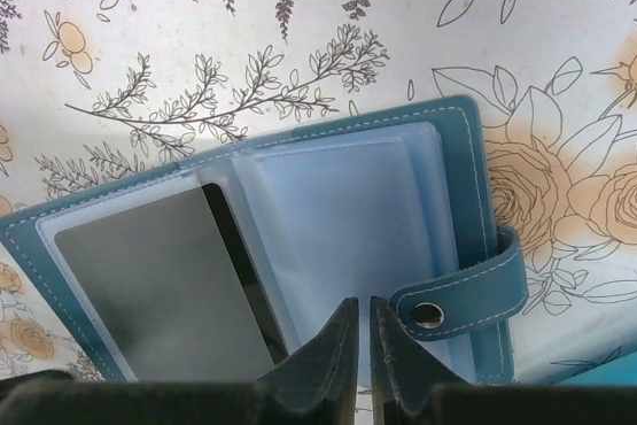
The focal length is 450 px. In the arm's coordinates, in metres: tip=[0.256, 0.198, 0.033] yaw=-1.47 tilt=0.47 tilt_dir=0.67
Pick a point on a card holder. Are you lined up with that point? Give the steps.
Card holder: pixel (363, 205)
Going straight down, the gripper lands at: (370, 293)
Error right in the picture ≈ -0.003 m
Error up in the picture ≈ 0.033 m
Picture right, in the arm's axes = (cos(yaw), sin(yaw)) = (cos(-1.47), sin(-1.47)) = (0.101, -0.995)
Picture up, in the arm's axes = (-sin(yaw), cos(yaw)) = (0.995, 0.101)
Move = error right × picture right + error up × picture up = -0.003 × (0.101, -0.995) + 0.033 × (0.995, 0.101) = (0.033, 0.006) m
New position = tip + move = (0.256, 0.198) + (0.033, 0.006) = (0.289, 0.204) m
Length of the move = √(0.033² + 0.006²) = 0.034 m
Lined up (within 0.02 m)? 0.034 ≥ 0.02, so no
